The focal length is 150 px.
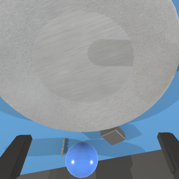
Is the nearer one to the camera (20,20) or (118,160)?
(20,20)

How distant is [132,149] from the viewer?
12.88 inches

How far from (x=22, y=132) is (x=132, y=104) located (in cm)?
20.3

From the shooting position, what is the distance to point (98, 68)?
7.71 inches

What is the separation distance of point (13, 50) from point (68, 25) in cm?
6.7

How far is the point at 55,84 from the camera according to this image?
0.691 ft

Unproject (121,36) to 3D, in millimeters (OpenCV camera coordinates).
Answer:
(36, -60, 171)

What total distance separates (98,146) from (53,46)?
227 mm

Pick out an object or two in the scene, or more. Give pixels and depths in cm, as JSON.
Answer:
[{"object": "block", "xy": [113, 135], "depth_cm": 26.4}, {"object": "plate", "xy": [79, 58], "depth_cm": 18.7}, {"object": "ball", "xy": [81, 159], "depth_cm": 25.8}]

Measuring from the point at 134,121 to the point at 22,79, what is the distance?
0.195 meters

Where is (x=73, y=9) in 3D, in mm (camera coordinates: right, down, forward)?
(-16, -80, 152)

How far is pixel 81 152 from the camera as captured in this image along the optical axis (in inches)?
10.40

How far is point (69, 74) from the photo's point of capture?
7.90 inches

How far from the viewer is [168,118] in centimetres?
26.8

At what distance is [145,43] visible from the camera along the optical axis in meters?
0.171

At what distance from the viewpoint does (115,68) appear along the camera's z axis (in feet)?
0.645

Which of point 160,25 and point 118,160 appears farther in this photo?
point 118,160
